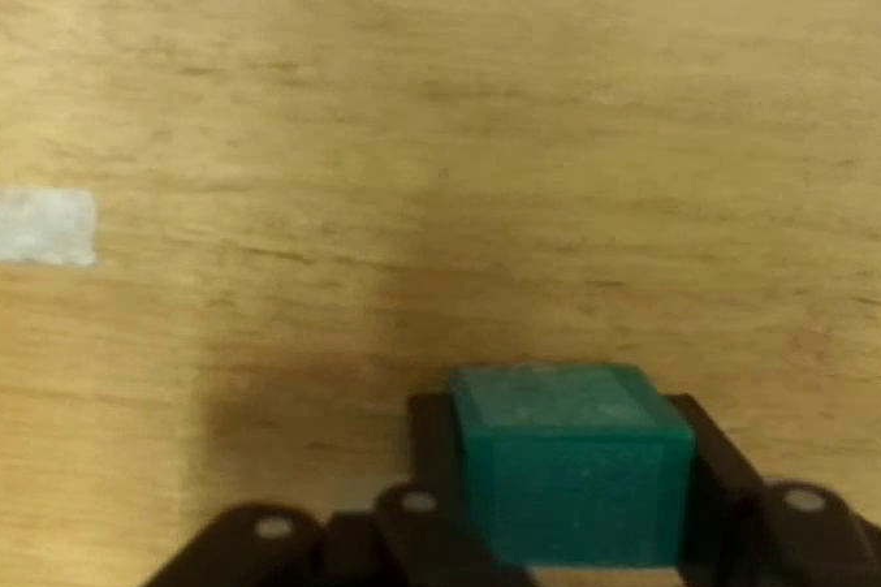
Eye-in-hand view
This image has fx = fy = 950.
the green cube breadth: 3.5 centimetres
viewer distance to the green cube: 14.3 centimetres
